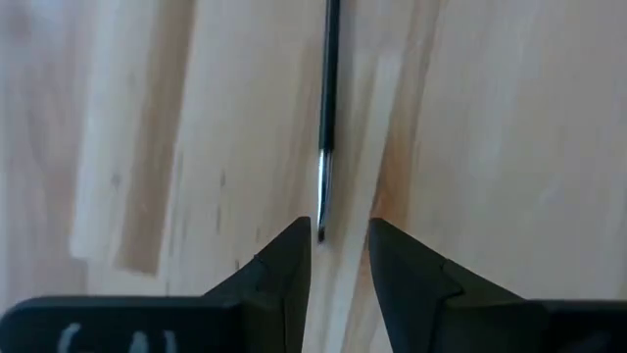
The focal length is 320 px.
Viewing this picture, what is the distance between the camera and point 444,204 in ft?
0.432

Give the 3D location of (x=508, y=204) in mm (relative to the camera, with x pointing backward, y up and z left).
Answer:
(-129, -10, -79)

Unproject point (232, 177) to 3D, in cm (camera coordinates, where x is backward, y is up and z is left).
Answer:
(-13.9, 0.1, 3.6)

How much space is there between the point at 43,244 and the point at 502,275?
0.208 metres

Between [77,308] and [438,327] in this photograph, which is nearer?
[77,308]

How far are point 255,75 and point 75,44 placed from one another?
0.083 meters

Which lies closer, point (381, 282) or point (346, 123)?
point (381, 282)

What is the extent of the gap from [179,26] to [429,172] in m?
0.123

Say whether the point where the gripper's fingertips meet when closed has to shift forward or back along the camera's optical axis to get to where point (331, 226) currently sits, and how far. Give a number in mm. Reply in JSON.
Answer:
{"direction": "forward", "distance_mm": 27}

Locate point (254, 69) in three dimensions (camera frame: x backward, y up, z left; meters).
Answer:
(-0.134, 0.047, 0.026)

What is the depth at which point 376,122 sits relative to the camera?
0.132m

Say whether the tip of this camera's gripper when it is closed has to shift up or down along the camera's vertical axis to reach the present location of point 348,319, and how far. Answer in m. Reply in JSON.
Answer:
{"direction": "down", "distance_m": 0.042}

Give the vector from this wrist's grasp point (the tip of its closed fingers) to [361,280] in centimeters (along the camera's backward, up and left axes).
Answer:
(-2.8, -2.5, -1.0)

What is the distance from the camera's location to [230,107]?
13.7 centimetres

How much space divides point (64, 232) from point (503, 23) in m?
0.213

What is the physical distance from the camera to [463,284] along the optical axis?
63 mm

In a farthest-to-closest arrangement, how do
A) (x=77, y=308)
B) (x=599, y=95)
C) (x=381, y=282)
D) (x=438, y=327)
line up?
(x=599, y=95)
(x=381, y=282)
(x=438, y=327)
(x=77, y=308)

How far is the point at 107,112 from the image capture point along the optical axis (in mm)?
142

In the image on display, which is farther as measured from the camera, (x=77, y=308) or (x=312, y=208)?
(x=312, y=208)

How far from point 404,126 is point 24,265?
0.618ft

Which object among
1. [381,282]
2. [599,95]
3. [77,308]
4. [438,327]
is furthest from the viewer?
[599,95]

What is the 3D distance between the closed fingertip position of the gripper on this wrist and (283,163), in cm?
4.4

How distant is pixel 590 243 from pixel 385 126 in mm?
96

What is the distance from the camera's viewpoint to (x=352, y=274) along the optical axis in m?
0.137

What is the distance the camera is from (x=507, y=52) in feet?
0.410

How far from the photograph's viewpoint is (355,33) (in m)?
0.130

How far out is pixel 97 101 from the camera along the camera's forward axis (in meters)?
0.142
